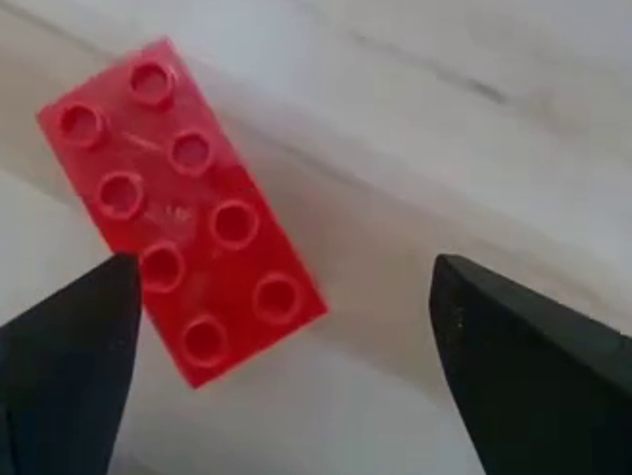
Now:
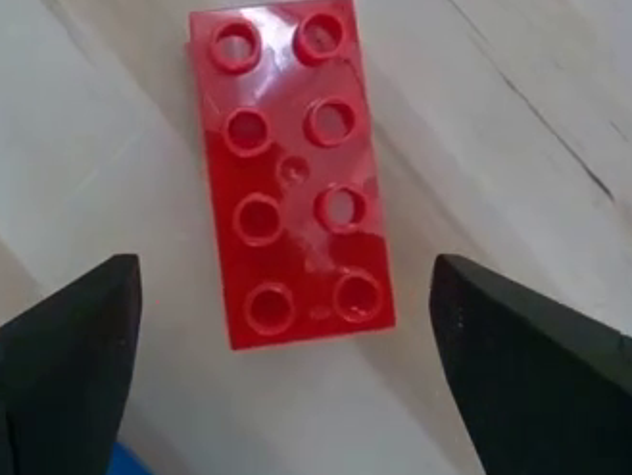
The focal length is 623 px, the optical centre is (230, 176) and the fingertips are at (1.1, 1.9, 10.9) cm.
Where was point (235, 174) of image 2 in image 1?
[126, 235]
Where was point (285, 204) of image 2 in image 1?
[180, 243]
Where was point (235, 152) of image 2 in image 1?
[117, 217]
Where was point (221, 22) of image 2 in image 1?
[60, 111]
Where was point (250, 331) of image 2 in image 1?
[198, 368]
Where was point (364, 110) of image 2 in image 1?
[215, 130]
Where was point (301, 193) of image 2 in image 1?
[190, 228]
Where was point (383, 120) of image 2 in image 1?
[255, 122]
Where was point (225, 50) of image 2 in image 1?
[79, 133]
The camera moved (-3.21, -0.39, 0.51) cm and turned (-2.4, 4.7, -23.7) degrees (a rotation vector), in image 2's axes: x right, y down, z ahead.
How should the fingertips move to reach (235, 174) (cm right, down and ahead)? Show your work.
Same point in image 1: (126, 235)
Lens distortion: small
With the camera's turn undone = (126, 235) rotated by (2.4, -4.7, 23.7) degrees = (64, 152)
Disparity in x = 64 - 235 = -171 px
Pixels from centre = 64 - 230 = -166 px
Depth = (focal length * move right - pixels from centre * move ahead) / disparity = (623 * (-3.21) - (-166) * 0.51) / (-171) = (-1999.83 - (-84.66)) / (-171) = -1915.17 / (-171) = 11.2 cm
Right of the camera = (x - centre x) * depth / focal length = (235 - 230) * 11.2 / 623 = 0.1 cm
Down from the camera = (y - centre y) * depth / focal length = (174 - 176) * 11.2 / 623 = 0.0 cm
From the fingertips = (right, down, depth) - fingertips = (0.1, 0.0, 11.2) - (1.1, 1.9, 10.9) = (-1.0, -1.9, 0.3) cm
Between the fingers? maybe
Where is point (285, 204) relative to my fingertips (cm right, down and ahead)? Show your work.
Same point in image 1: (180, 243)
Lens distortion: small
With the camera's turn undone = (180, 243) rotated by (2.4, -4.7, 23.7) degrees = (112, 182)
Disparity in x = 112 - 285 = -173 px
Pixels from centre = 112 - 230 = -118 px
Depth = (focal length * move right - pixels from centre * move ahead) / disparity = (623 * (-3.21) - (-118) * 0.51) / (-173) = (-1999.83 - (-60.18)) / (-173) = -1939.65 / (-173) = 11.2 cm
Right of the camera = (x - centre x) * depth / focal length = (285 - 230) * 11.2 / 623 = 1.0 cm
Down from the camera = (y - centre y) * depth / focal length = (204 - 176) * 11.2 / 623 = 0.5 cm
From the fingertips = (right, down, depth) - fingertips = (1.0, 0.5, 11.2) - (1.1, 1.9, 10.9) = (-0.1, -1.4, 0.3) cm
Between the fingers? maybe
